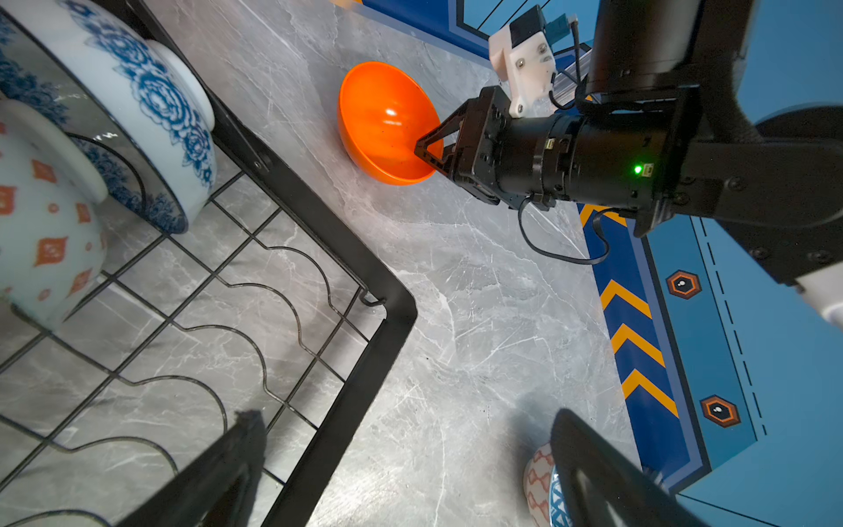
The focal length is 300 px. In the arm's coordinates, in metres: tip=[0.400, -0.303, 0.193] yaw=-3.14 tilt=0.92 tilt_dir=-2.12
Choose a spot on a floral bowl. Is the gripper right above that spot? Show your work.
Floral bowl: at (115, 92)
Going straight down, the gripper lands at: (283, 382)
Gap right in the picture ≈ -0.100 m
Gap up in the picture ≈ 0.115 m
Picture right, in the arm's axes = (cos(yaw), sin(yaw)) = (cos(-3.14), sin(-3.14)) = (-1.000, -0.002)
Picture up, in the arm's axes = (-sin(yaw), cos(yaw)) = (0.002, -1.000)
Move = gap right × picture right + gap up × picture up = -0.100 × (-1.000, -0.002) + 0.115 × (0.002, -1.000) = (0.100, -0.115) m
New position = tip + move = (0.400, -0.303) + (0.100, -0.115) = (0.500, -0.418) m
Distance to move = √(0.100² + (-0.115)²) = 0.152 m
Lined up (within 0.02 m)? 0.152 ≥ 0.02, so no
